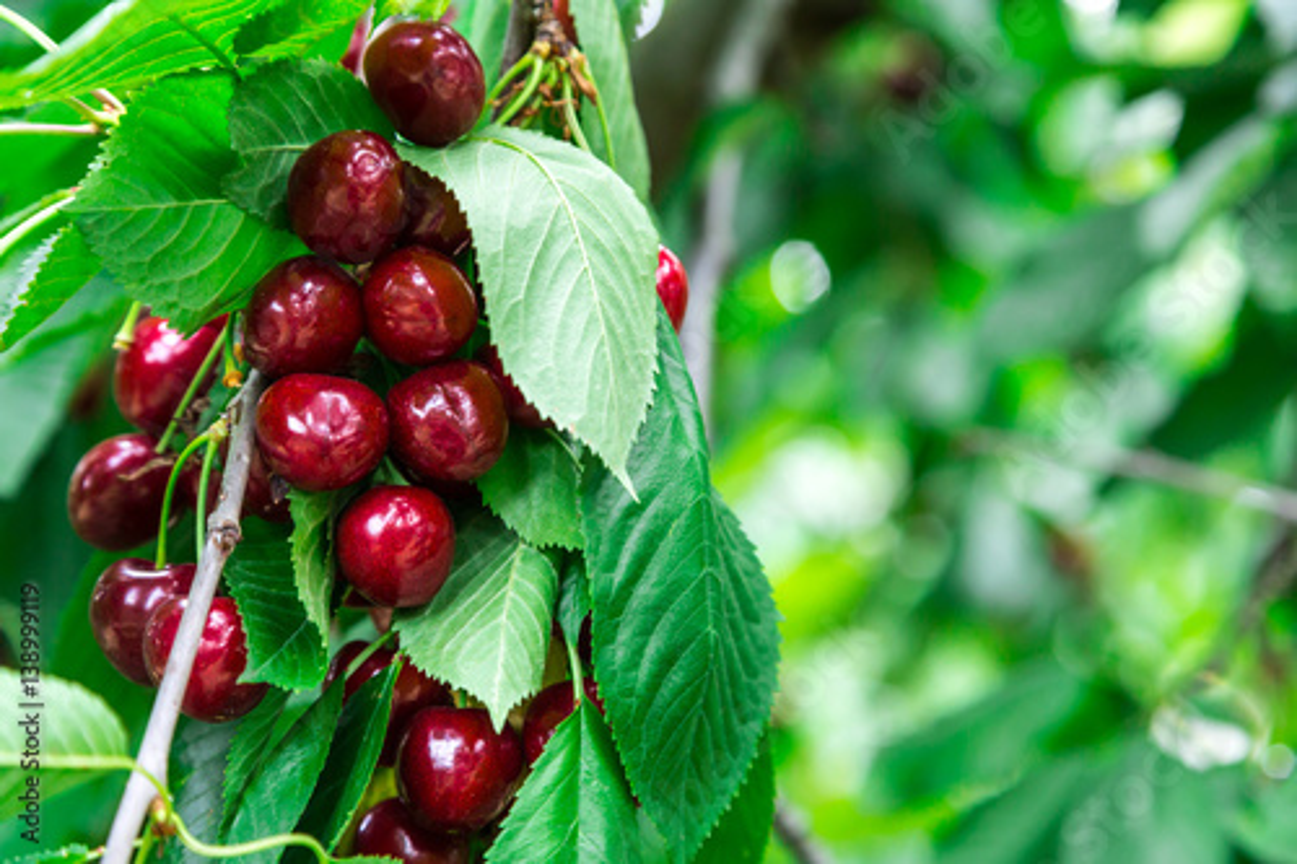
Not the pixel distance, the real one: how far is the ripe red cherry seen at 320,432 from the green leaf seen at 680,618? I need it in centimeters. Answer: 7.5 centimetres.
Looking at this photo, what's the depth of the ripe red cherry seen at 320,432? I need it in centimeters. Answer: 31.2 centimetres.
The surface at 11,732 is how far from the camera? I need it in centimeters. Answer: 29.3 centimetres.
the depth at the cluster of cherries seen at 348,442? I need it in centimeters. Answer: 31.7 centimetres.
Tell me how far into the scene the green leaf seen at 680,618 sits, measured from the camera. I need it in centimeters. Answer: 32.7 centimetres.
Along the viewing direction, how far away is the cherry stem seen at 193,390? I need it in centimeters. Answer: 35.9 centimetres.
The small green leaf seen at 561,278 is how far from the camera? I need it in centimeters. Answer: 32.4 centimetres.
